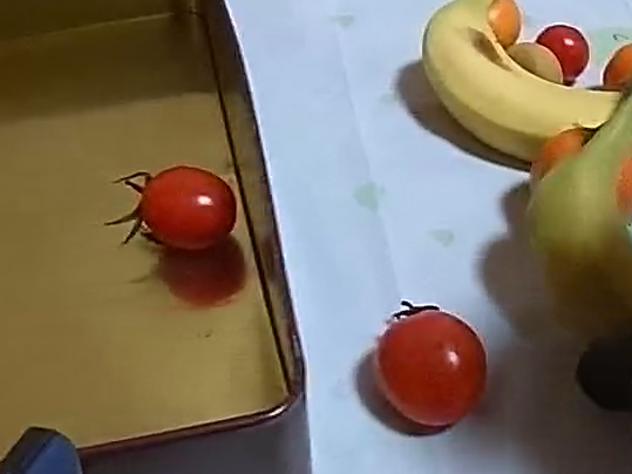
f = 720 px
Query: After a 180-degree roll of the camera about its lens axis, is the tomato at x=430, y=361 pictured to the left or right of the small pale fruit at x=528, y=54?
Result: right
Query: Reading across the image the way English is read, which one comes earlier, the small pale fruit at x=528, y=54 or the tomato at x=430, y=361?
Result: the tomato
